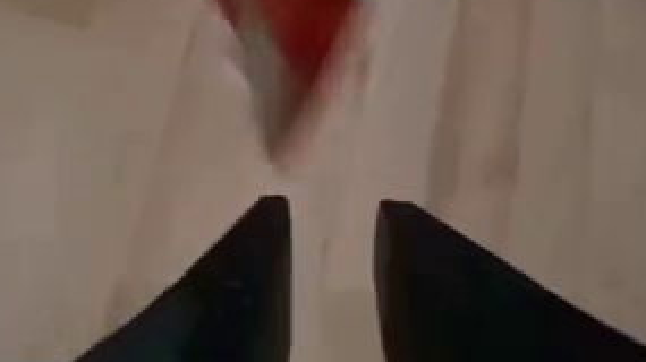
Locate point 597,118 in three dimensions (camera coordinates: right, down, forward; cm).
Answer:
(15.4, -3.6, 42.2)

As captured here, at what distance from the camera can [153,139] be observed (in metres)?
0.329

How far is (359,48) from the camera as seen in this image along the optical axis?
14.83 inches

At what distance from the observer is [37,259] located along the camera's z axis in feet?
0.990

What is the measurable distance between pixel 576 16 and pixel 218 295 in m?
0.407

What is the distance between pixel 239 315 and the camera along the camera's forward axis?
0.229ft

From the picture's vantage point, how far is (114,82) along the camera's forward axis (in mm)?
327

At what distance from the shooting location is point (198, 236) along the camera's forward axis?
32.8 cm

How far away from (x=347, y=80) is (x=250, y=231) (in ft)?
0.934

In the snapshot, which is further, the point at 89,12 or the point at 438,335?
the point at 89,12

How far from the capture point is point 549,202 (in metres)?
0.398

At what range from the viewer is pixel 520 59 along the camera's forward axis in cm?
41.1

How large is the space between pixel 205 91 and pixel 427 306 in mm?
275

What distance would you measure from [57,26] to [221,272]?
279 millimetres

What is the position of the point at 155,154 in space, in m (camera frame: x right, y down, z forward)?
(-0.076, -0.012, 0.328)

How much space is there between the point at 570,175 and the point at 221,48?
20.1 cm

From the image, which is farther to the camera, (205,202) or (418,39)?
(418,39)

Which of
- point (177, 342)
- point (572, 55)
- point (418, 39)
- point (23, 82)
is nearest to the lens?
point (177, 342)

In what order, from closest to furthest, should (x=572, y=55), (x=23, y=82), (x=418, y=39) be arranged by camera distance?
(x=23, y=82), (x=418, y=39), (x=572, y=55)

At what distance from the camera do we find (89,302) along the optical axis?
1.005 feet

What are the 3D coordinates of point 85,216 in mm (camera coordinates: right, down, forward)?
(-103, 15, 312)

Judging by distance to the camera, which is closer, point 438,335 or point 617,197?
point 438,335

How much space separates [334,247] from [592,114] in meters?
0.177
